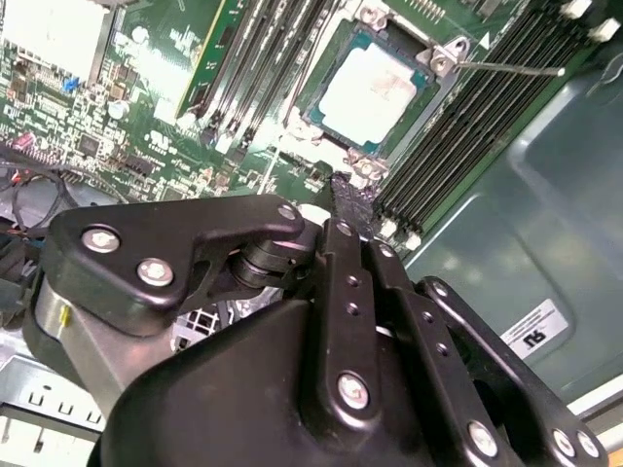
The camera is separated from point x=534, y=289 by 17.4 centimetres.
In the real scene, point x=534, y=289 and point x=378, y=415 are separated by 14.5 centimetres, point to point.
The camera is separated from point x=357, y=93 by 21.0 centimetres.
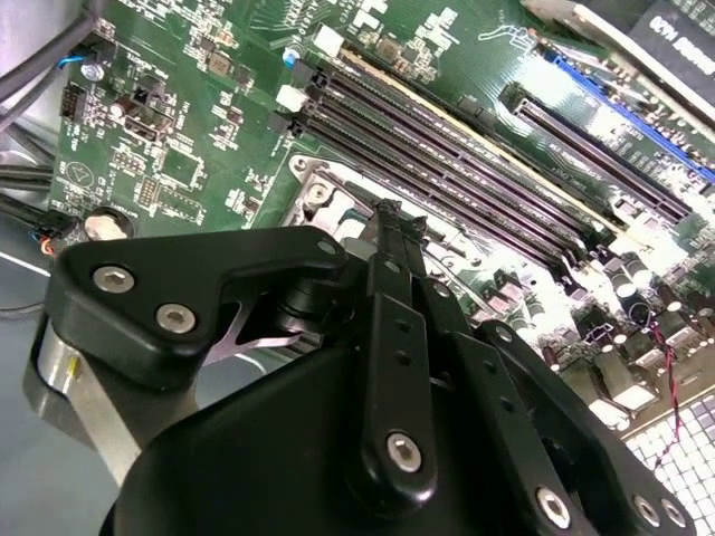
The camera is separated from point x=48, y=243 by 20.1 centimetres.
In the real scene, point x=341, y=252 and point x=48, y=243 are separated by 16.2 centimetres, point to point.
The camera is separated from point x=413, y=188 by 18.8 centimetres.
